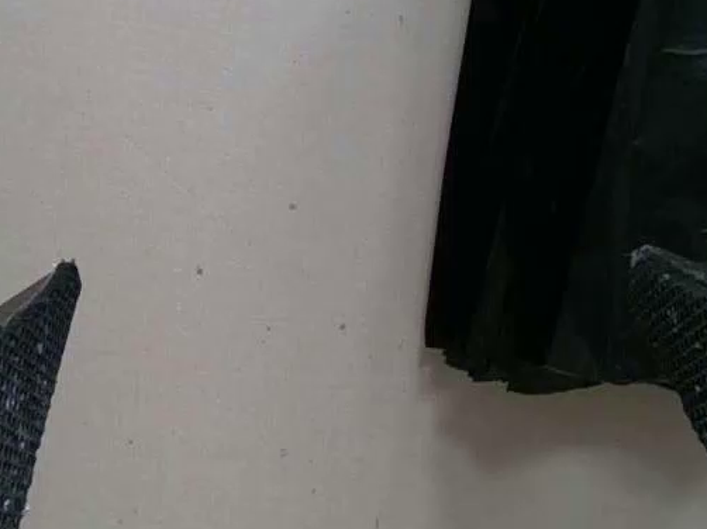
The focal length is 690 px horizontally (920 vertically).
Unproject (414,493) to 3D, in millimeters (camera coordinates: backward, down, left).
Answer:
(-532, 130, -44)

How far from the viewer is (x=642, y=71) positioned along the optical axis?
409mm

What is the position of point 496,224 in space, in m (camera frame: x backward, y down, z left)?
(-0.454, -0.020, -0.091)

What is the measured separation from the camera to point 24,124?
0.438 meters

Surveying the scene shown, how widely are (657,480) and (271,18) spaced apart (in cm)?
40.8

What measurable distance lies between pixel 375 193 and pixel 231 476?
7.30 inches

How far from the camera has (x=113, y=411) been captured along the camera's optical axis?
18.70 inches

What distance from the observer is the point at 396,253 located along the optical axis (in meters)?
0.504

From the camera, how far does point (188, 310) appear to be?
1.567 feet

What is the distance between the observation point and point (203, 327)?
481mm

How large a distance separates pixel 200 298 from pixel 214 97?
0.106m

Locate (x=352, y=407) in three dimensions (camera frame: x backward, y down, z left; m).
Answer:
(-0.513, 0.079, 0.002)

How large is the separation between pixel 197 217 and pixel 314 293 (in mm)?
93

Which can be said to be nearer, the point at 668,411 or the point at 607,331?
the point at 607,331

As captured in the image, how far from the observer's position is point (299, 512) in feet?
1.687

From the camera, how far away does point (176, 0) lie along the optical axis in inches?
17.69

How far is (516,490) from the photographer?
1.804ft

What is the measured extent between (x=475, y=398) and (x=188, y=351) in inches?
8.52

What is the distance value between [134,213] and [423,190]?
0.671ft
